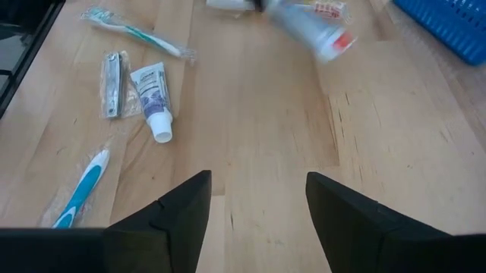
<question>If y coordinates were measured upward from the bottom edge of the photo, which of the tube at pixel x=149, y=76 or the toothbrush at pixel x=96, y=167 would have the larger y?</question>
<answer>the tube</answer>
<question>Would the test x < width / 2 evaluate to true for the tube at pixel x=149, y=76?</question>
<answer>yes</answer>
